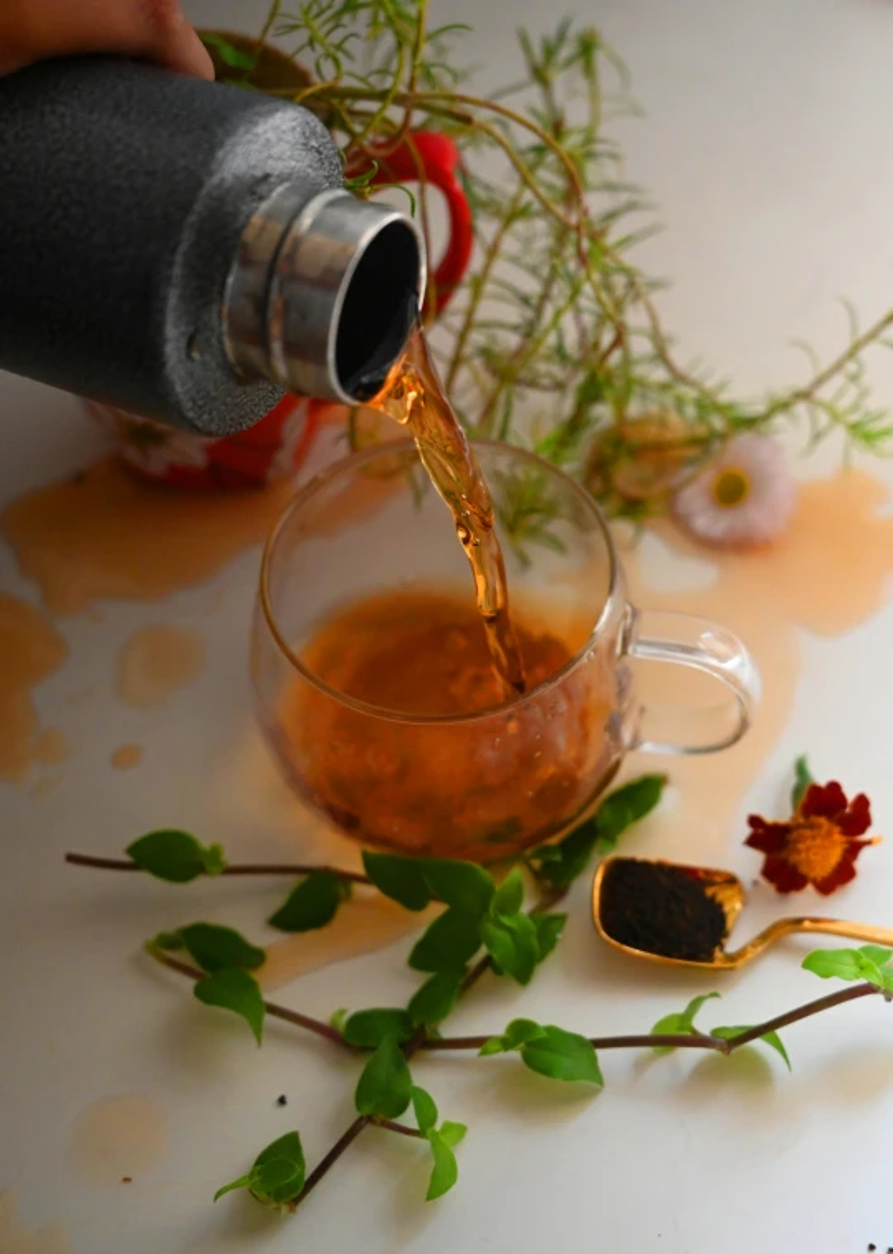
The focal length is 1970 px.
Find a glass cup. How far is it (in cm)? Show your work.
Location: (470, 745)
Edges: (257, 611), (743, 730)
Apparent span = √((743 − 257)² + (730 − 611)²) = 500 px
Physical span ≈ 12.3 cm
Depth = focal length × physical span / apparent span = 1970 × 12.3 / 500 = 48.5 cm
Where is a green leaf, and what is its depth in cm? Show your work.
Location: (430, 882)
Edges: (366, 871), (491, 892)
Apparent span = √((491 − 366)² + (892 − 871)²) = 127 px
Physical span ≈ 3.0 cm
Depth = focal length × physical span / apparent span = 1970 × 3.0 / 127 = 46.5 cm
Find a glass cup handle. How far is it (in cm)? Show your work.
Location: (703, 659)
Edges: (670, 611), (715, 751)
Apparent span = √((715 − 670)² + (751 − 611)²) = 147 px
Physical span ≈ 3.6 cm
Depth = focal length × physical span / apparent span = 1970 × 3.6 / 147 = 48.2 cm
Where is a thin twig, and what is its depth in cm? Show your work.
Location: (690, 1038)
Edges: (422, 1048), (882, 991)
Apparent span = √((882 − 422)² + (1048 − 991)²) = 464 px
Physical span ≈ 10.7 cm
Depth = focal length × physical span / apparent span = 1970 × 10.7 / 464 = 45.4 cm
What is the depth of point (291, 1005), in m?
0.48
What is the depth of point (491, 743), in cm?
45.7
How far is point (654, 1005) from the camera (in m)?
0.47
